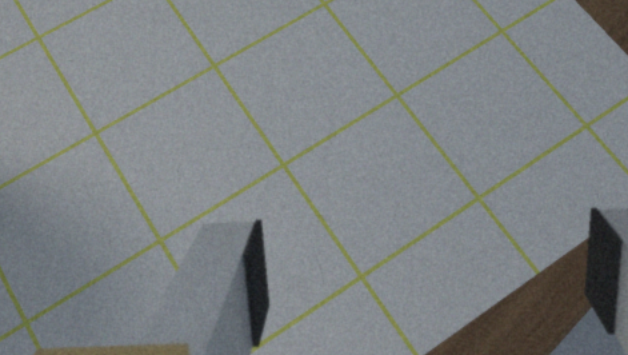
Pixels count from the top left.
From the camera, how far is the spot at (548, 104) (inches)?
The spot at (548, 104) has a depth from the camera of 10.0 inches.
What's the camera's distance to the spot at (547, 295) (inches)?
In this image, the depth of the spot at (547, 295) is roughly 9.0 inches.
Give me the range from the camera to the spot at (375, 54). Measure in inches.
The picture puts the spot at (375, 54) at a depth of 10.5 inches.
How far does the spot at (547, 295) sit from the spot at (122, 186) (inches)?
From the spot at (122, 186) to the spot at (547, 295) it is 5.8 inches.
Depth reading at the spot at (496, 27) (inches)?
Relative to the camera, the spot at (496, 27) sits at a depth of 10.5 inches.
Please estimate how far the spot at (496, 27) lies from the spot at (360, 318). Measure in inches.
The estimated distance from the spot at (360, 318) to the spot at (496, 27) is 4.7 inches.
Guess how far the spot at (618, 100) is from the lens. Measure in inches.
The spot at (618, 100) lies at roughly 9.9 inches from the camera.
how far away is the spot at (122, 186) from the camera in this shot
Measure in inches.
Seen from the camera, the spot at (122, 186) lies at a depth of 10.0 inches.
